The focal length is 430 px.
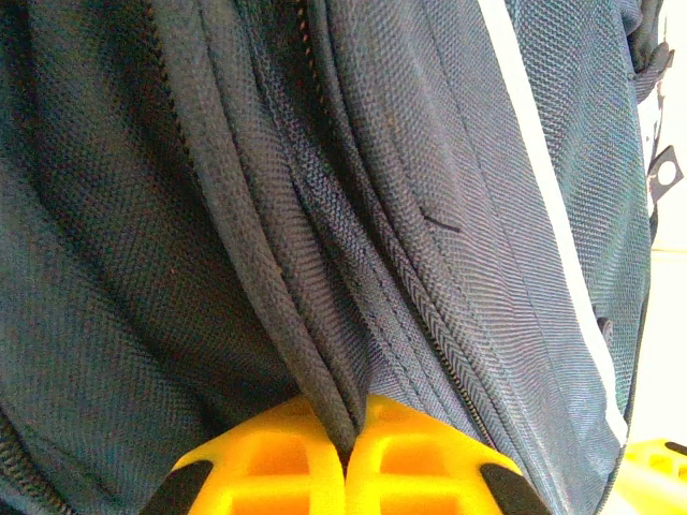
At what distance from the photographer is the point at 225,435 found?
0.07 meters

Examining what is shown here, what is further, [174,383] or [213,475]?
[174,383]

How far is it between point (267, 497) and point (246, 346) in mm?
30

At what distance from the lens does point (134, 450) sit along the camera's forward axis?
8.5cm

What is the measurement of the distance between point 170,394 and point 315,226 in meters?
0.04

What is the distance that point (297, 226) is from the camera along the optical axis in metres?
0.07

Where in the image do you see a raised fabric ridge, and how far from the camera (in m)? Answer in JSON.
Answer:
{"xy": [311, 365], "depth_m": 0.071}

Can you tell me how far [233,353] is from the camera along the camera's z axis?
83mm

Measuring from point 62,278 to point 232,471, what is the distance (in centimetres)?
4.3

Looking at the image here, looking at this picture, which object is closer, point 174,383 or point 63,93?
point 63,93

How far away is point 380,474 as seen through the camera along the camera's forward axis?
62mm

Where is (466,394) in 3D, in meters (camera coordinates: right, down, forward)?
(0.028, 0.030, 0.094)

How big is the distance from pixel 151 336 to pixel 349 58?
60 millimetres

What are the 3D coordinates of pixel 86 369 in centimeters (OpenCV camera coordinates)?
(-4.6, 2.0, 7.7)

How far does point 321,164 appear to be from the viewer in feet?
0.23

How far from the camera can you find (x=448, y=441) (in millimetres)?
70

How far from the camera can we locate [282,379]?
8.7cm
